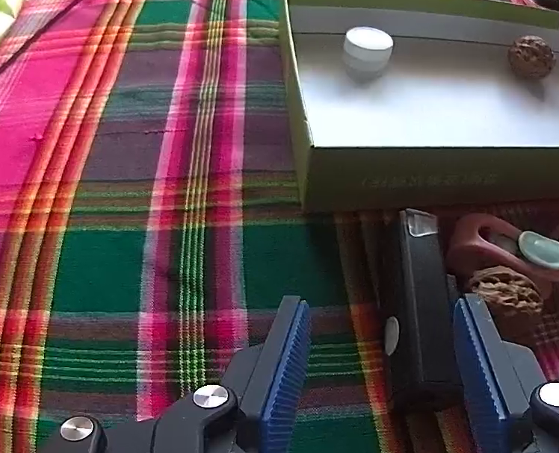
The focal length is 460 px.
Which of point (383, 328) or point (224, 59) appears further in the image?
point (224, 59)

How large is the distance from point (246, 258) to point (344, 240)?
38 millimetres

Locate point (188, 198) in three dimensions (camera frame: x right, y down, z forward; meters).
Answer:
(-0.038, -0.011, 0.189)

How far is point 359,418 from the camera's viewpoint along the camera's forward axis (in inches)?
5.36

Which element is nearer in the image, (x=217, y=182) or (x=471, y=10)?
(x=217, y=182)

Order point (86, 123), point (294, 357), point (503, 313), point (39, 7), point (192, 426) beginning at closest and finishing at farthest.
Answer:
point (192, 426) → point (294, 357) → point (503, 313) → point (86, 123) → point (39, 7)

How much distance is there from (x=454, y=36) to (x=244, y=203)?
191 mm

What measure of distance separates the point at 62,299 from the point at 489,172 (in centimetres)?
17.3

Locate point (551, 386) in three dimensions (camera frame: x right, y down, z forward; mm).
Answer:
(49, 32, 72)

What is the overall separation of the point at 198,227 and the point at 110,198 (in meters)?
0.042

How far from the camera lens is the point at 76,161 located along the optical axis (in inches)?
7.87

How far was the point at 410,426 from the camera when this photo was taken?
0.134 m

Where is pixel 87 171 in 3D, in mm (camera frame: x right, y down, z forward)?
(-88, -23, 197)

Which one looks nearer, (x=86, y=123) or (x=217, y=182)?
(x=217, y=182)

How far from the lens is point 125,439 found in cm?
7.8

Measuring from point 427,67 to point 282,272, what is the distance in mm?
162

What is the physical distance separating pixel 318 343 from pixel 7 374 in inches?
4.50

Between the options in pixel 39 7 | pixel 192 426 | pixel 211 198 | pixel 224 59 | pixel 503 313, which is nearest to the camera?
pixel 192 426

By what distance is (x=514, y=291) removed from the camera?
0.451 feet

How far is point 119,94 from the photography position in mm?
230

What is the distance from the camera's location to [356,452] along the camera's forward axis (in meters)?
0.129

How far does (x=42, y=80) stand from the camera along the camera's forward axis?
0.779 feet

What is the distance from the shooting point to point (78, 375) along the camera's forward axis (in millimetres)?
142
